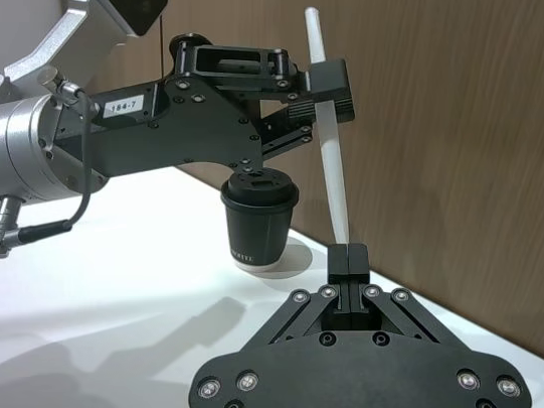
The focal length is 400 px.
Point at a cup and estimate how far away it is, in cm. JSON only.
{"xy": [258, 229], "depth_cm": 43.1}
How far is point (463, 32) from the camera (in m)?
0.36
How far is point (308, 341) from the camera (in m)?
0.12
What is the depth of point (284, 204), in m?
0.43
